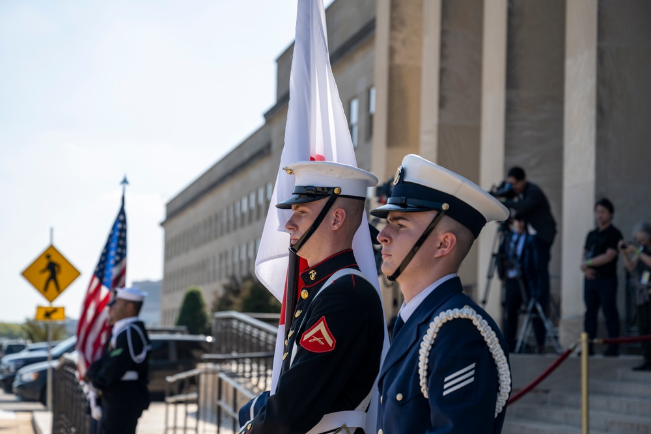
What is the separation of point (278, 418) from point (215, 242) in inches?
2157

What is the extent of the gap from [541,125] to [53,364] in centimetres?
1448

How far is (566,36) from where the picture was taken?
476 inches

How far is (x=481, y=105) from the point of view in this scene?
52.1ft

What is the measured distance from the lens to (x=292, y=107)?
16.0 ft

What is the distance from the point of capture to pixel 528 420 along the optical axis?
919 cm

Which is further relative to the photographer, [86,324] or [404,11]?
[404,11]

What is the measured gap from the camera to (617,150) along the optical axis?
37.2 ft

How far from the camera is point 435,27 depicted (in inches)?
640

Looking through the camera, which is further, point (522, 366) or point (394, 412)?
point (522, 366)

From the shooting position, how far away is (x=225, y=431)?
43.8 ft

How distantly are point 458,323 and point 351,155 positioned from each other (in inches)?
82.2

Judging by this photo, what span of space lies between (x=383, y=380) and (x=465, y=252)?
0.54 m

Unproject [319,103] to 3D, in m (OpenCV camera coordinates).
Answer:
(-0.03, -0.63, 4.90)

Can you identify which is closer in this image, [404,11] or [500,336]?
[500,336]

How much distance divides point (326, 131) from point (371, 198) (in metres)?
8.95

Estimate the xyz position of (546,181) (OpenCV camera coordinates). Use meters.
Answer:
(3.56, -0.57, 14.19)

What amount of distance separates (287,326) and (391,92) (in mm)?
14604

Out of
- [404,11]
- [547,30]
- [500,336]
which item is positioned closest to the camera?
[500,336]

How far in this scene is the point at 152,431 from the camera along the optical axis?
47.3 ft

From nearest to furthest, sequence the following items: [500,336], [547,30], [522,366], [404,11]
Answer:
[500,336], [522,366], [547,30], [404,11]

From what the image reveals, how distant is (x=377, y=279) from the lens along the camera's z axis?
165 inches

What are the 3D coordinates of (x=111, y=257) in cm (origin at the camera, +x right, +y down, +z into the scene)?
(-288, 54, 1187)
